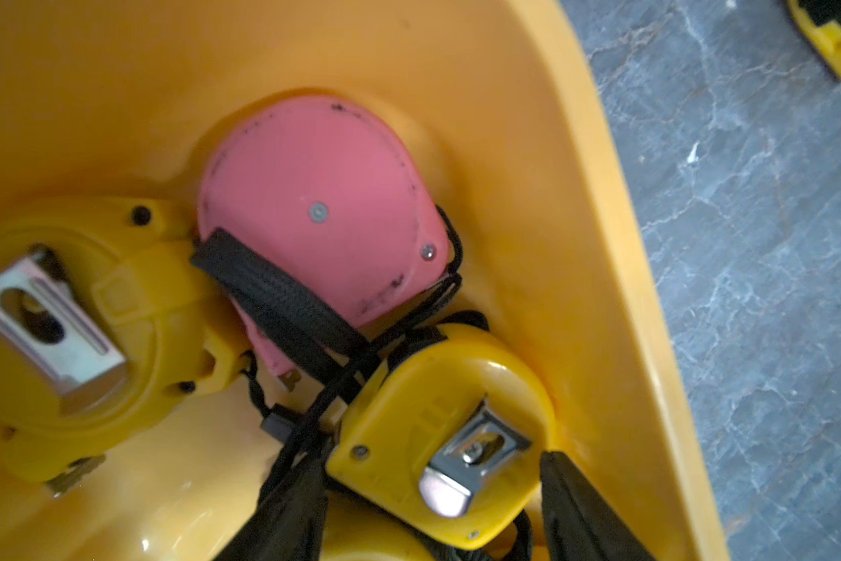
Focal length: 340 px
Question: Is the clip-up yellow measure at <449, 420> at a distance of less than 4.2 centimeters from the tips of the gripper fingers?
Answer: Yes

